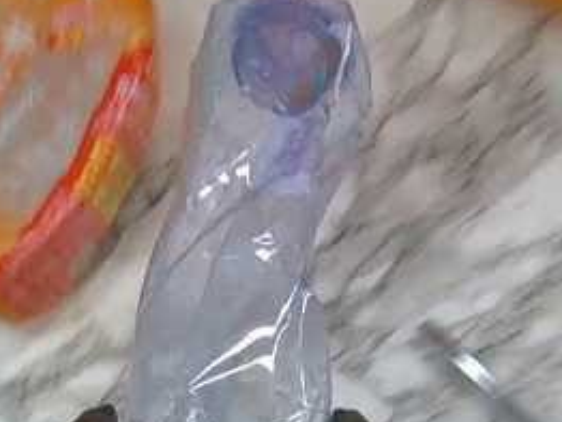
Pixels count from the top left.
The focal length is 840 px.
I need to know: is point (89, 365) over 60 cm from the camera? No
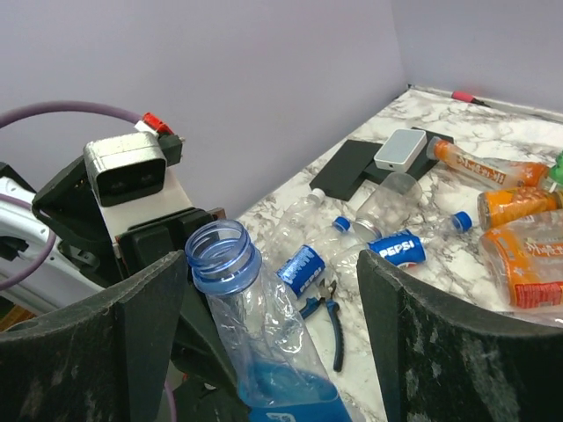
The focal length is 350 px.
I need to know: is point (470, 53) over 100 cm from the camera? No
